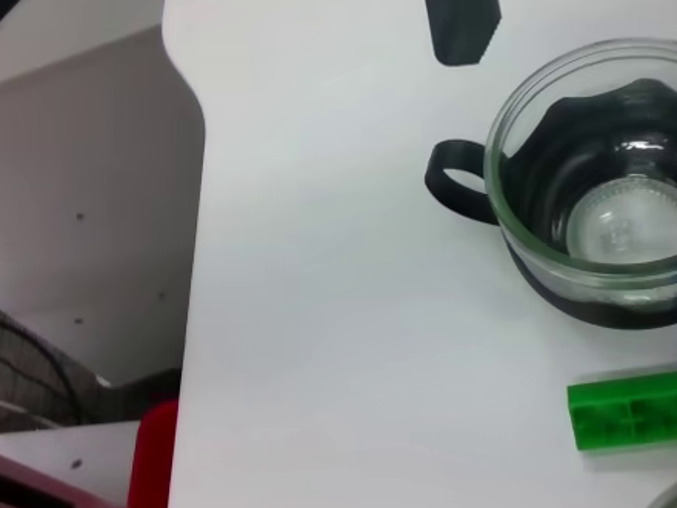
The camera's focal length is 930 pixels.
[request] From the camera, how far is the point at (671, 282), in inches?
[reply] Close to 9.3 in.
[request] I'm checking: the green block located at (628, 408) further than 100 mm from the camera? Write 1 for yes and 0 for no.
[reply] 1
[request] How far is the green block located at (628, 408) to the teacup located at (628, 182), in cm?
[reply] It's about 7.9 cm.
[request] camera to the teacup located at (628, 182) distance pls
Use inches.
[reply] 11.6 in or so.
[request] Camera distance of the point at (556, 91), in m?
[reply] That's 0.270 m.
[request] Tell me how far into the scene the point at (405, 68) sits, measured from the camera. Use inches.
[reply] I'd say 13.7 in.
